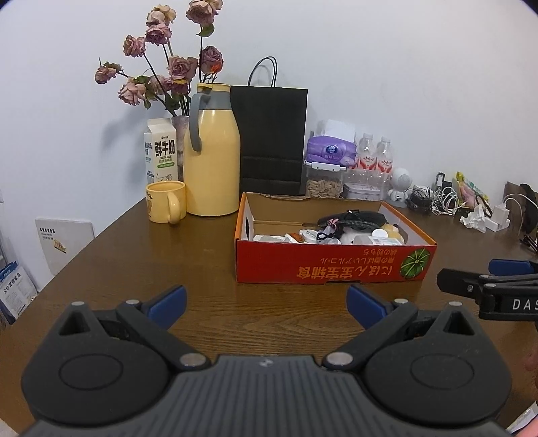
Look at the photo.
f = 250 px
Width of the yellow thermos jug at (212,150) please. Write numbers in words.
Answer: thirteen centimetres
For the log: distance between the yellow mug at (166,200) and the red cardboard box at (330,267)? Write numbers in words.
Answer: thirty-seven centimetres
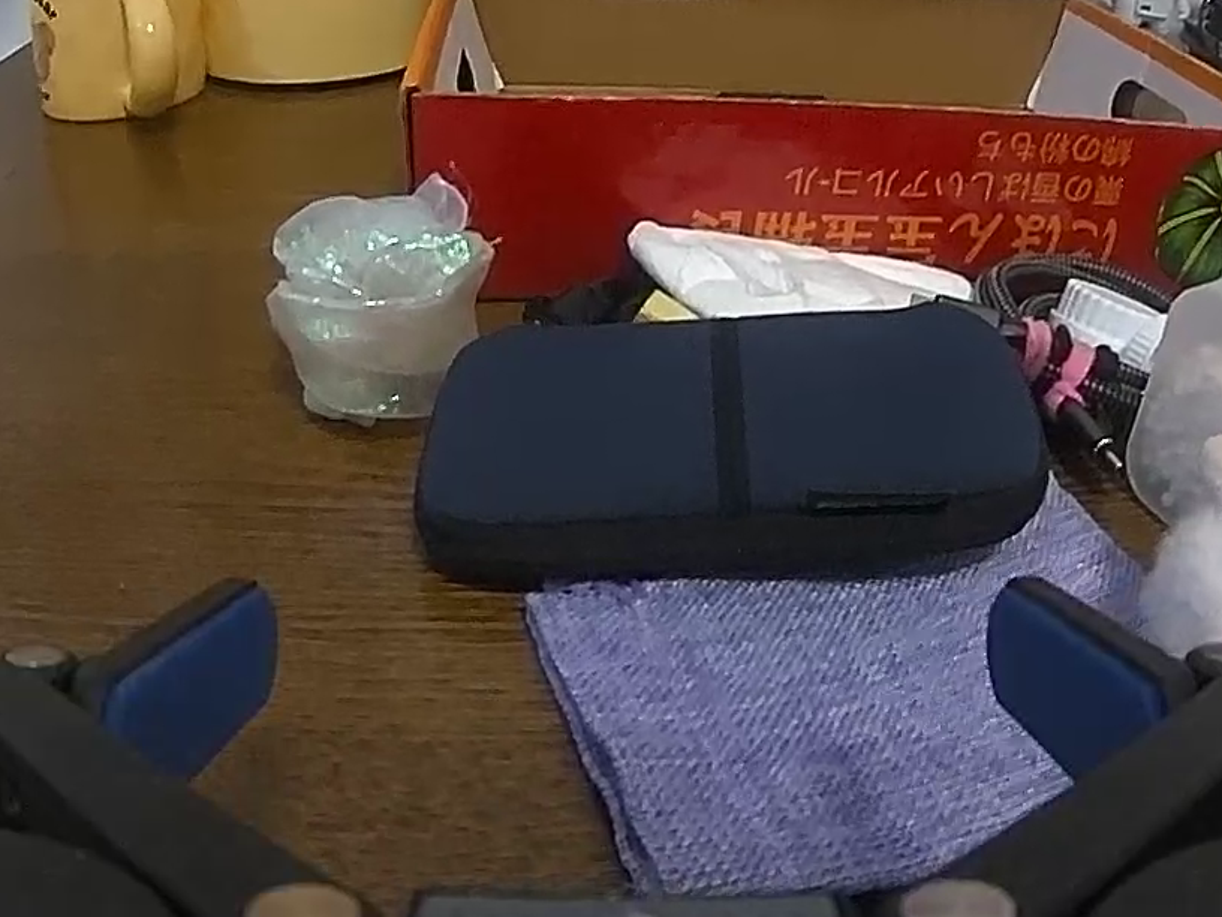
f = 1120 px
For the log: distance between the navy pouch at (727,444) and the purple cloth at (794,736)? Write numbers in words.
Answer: seven centimetres
